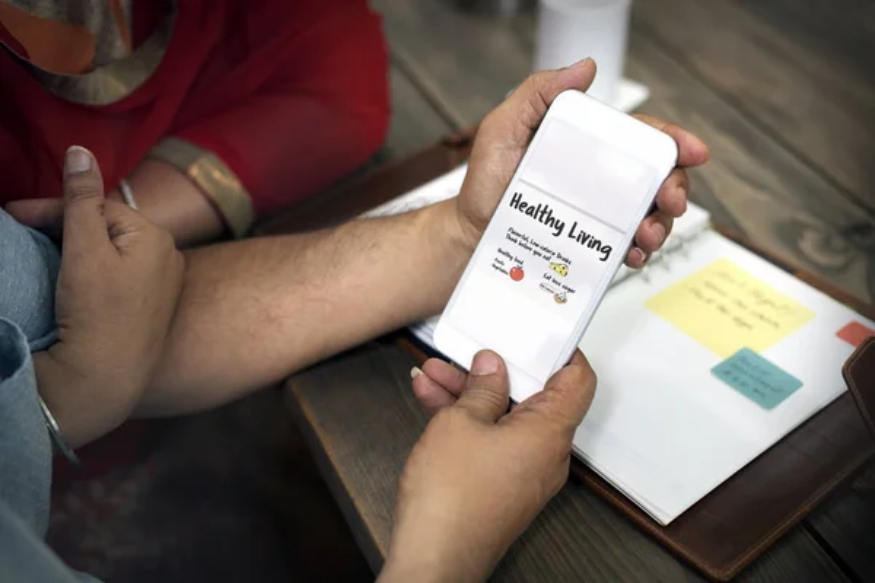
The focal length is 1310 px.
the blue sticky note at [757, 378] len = 40 mm.
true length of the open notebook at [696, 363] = 255 mm.
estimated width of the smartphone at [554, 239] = 64 mm.
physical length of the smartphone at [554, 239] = 141 mm.
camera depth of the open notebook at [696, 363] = 661 mm.
